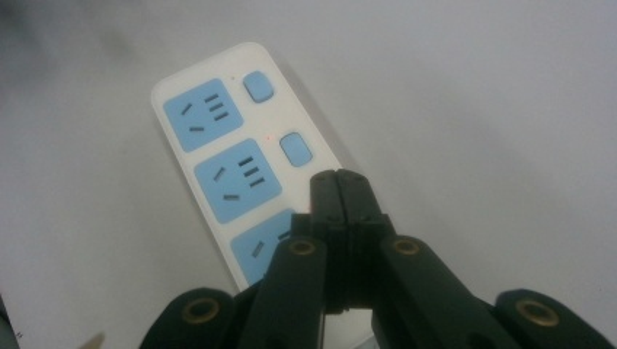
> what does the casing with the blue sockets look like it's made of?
hard plastic
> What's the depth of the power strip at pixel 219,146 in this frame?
about 16 cm
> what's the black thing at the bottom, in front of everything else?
a robot gripper
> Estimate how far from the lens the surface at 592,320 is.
about 16 cm
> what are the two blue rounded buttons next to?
the blue socket panels
